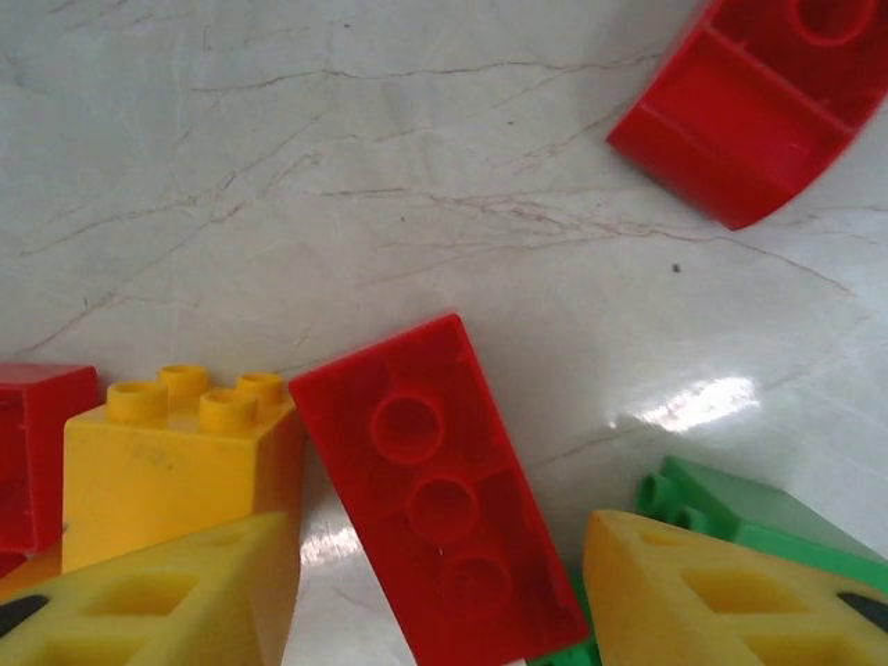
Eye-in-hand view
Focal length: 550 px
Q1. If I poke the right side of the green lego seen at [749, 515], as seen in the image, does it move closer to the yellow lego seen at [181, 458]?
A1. Yes.

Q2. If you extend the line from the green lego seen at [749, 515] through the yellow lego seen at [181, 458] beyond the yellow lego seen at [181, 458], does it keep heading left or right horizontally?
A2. Left.

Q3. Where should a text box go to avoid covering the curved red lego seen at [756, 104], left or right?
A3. Left.

